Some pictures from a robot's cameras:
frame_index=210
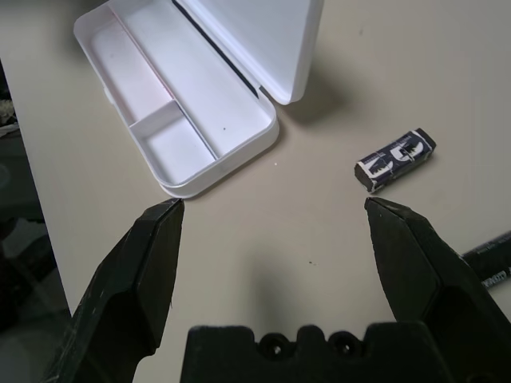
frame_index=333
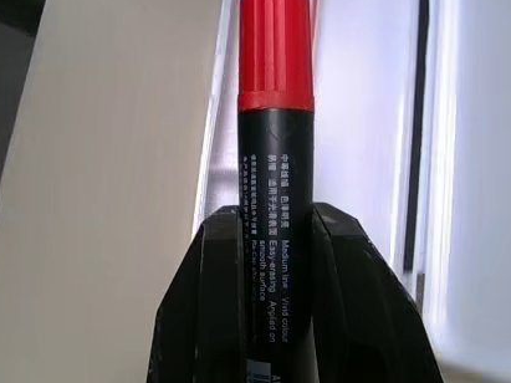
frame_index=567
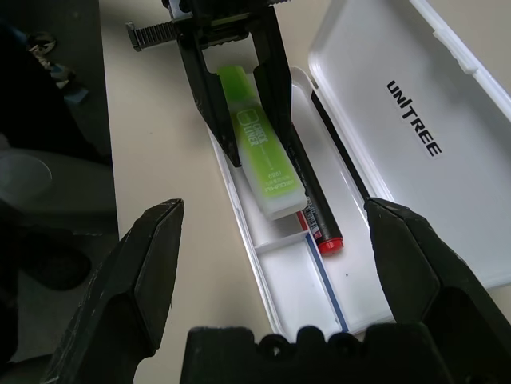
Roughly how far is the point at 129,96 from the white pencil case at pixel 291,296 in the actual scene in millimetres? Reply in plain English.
195mm or so.
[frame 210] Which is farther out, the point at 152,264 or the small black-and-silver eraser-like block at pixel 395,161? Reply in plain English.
It would be the small black-and-silver eraser-like block at pixel 395,161.
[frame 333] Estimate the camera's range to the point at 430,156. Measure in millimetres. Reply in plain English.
Roughly 196mm.
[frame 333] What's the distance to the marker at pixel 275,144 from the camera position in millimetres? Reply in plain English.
Its depth is about 109mm.
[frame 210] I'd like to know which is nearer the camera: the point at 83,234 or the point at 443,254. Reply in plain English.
The point at 443,254.
